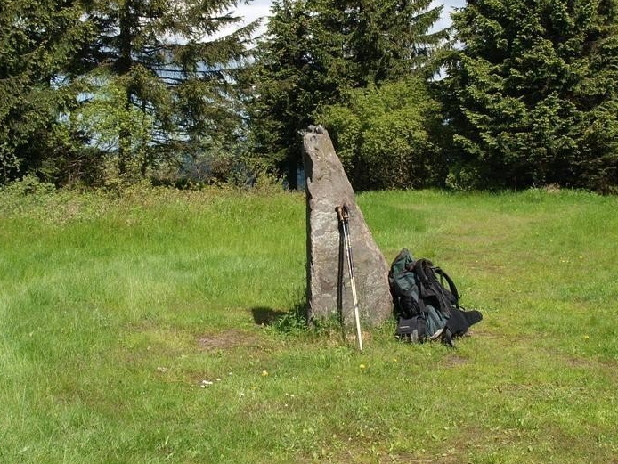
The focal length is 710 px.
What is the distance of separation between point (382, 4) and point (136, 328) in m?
24.0

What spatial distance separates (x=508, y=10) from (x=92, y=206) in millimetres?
12914

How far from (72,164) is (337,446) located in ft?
67.7

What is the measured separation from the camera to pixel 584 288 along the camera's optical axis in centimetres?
921

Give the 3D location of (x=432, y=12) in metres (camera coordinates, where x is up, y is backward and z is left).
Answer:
(9.70, -30.53, -5.44)

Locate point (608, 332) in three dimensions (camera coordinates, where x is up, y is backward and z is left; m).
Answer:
(-1.05, -7.22, -3.11)

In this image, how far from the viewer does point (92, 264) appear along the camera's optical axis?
37.5ft

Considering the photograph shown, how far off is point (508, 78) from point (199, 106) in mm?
10831

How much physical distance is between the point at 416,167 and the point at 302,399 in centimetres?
2137

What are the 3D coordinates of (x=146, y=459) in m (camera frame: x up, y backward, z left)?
(-1.42, -4.64, 1.00)

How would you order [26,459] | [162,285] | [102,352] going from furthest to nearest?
[162,285] → [102,352] → [26,459]

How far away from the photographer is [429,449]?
4.80m

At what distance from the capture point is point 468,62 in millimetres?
21083

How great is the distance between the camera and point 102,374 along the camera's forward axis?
642 cm

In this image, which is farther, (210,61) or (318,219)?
(210,61)

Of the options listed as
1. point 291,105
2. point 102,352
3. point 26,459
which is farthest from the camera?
point 291,105

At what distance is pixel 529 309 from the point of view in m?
8.39

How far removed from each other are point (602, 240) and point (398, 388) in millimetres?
8330

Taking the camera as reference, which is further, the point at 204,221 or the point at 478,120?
the point at 478,120

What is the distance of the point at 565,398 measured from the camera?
552cm

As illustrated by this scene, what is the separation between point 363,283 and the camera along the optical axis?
24.6ft

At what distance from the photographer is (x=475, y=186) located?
22.5 m
